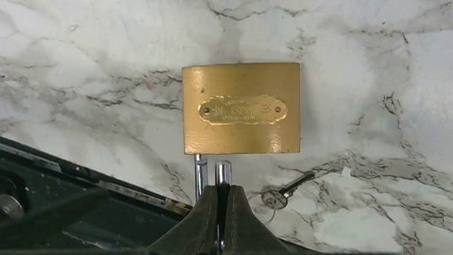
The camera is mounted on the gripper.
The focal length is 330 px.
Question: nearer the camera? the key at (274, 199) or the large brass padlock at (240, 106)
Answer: the large brass padlock

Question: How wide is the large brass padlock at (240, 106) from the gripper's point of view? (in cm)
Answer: 6.3 centimetres

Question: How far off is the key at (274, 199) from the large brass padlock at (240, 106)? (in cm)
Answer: 8.6 centimetres

